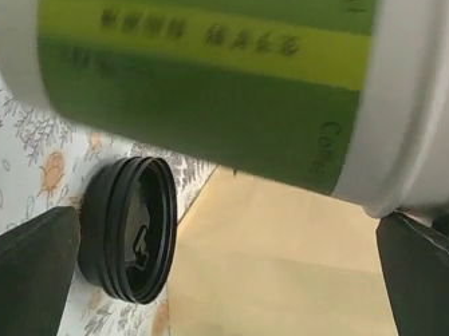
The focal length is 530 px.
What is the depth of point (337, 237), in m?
0.462
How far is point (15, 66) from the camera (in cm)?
12.3
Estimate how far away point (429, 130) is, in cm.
10.7
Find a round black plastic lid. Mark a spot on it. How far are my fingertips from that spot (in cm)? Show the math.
Where the fingertips would meet: pixel (227, 222), depth ≈ 14.9 cm
Round black plastic lid: pixel (130, 194), depth ≈ 30.0 cm
Forward = object depth - fingertip depth = 30.0 - 14.9 = 15.1 cm
Right of the fingertips ≈ -5.6 cm
Down from the fingertips ≈ 0.3 cm
Distance = √(forward² + right² + down²) = √(15.1² + (-5.6)² + 0.3²) = 16.1 cm
